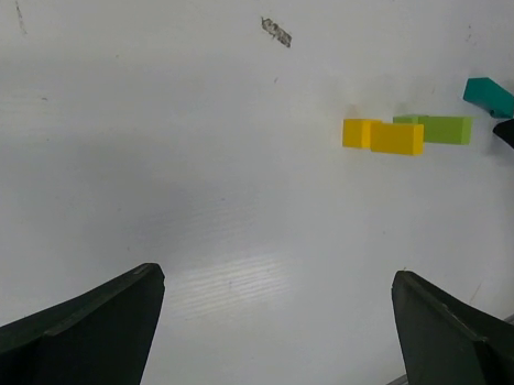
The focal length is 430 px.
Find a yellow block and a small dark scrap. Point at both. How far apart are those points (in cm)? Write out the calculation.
Yellow block: at (401, 139), depth ≈ 36.0 cm
Small dark scrap: at (282, 36), depth ≈ 34.2 cm
Difference across the image ≈ 12.5 cm
Depth difference = 36.0 − 34.2 = 1.8 cm
Straight-line distance = √(difference across the image² + depth difference²) = √(12.5² + 1.8²) = 12.6 cm
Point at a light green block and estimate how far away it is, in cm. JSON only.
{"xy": [443, 130], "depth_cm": 40.1}
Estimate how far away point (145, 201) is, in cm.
30.5
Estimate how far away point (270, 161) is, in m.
0.36
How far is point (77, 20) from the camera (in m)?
0.26
